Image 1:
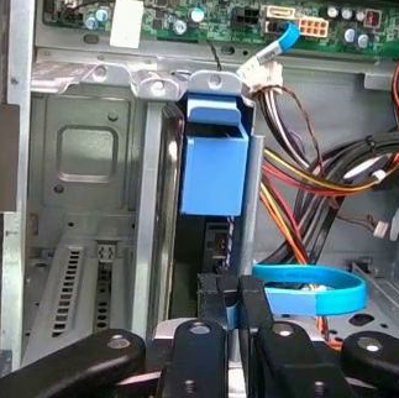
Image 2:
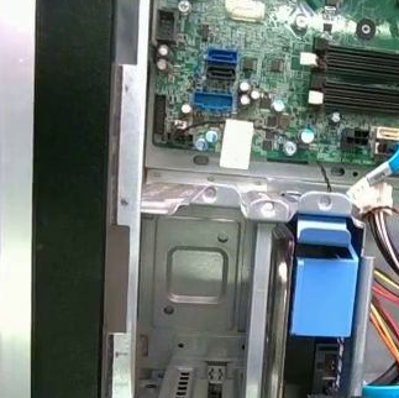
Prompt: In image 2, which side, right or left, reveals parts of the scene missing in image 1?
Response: Left.

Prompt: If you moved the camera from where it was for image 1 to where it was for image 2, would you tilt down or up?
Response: Up.

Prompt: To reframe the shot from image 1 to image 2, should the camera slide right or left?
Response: Left.

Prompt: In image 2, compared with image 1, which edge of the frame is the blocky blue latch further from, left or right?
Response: Left.

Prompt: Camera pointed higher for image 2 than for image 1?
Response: Yes.

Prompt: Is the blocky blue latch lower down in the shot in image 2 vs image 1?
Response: Yes.

